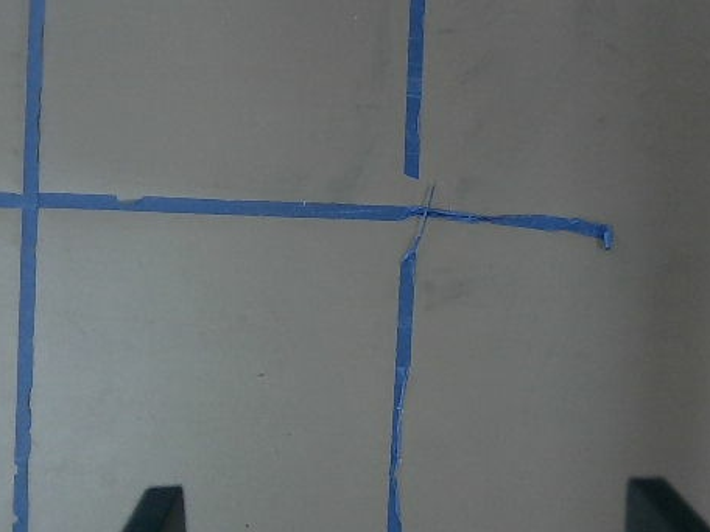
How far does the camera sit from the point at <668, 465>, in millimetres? around 497 mm
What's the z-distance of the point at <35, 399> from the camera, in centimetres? around 46.9 cm
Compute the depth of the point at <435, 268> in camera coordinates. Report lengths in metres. around 0.478 m
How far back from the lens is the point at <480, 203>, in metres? around 0.476 m
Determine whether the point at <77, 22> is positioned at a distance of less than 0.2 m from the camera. no
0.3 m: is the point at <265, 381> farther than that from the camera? yes
